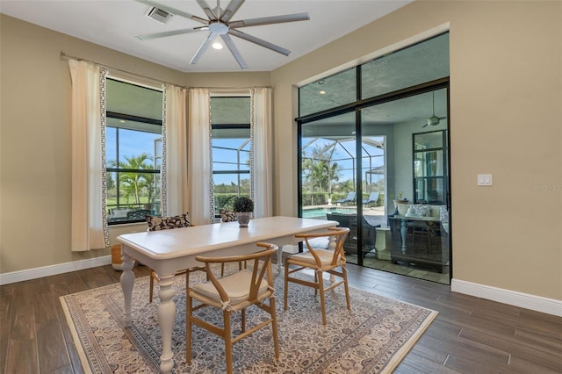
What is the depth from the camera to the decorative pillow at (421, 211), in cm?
331.2
